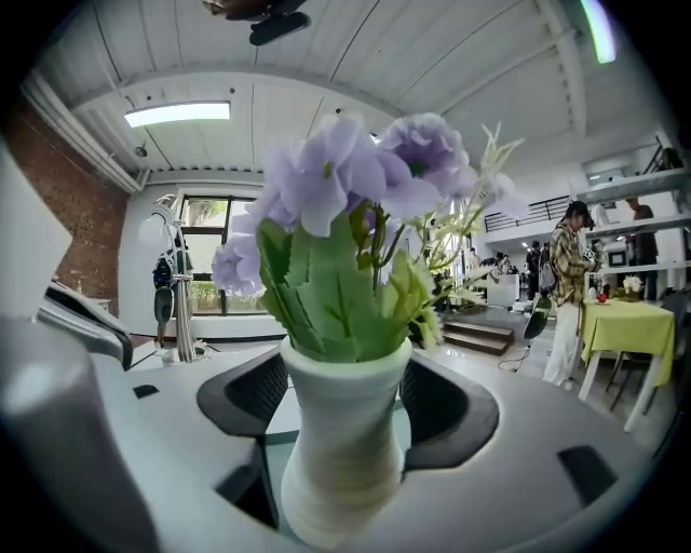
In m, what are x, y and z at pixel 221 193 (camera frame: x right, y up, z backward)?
(-2.209, 1.421, -2.362)

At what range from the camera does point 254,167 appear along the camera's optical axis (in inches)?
87.98

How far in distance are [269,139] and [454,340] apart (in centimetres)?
378.7

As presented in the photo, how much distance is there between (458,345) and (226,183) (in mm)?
4470

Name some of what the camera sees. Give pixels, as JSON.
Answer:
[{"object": "white vase", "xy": [343, 432]}]

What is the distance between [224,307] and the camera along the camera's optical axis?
2.415 metres

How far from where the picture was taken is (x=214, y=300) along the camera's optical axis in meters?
2.380

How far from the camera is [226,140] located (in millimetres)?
1546

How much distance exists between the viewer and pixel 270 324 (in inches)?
94.01

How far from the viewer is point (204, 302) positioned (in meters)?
2.309

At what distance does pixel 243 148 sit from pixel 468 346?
13.728 feet

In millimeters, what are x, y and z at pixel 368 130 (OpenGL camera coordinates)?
(297, 1766, -1630)

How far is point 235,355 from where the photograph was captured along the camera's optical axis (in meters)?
0.395

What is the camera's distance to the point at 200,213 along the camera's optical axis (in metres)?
2.280
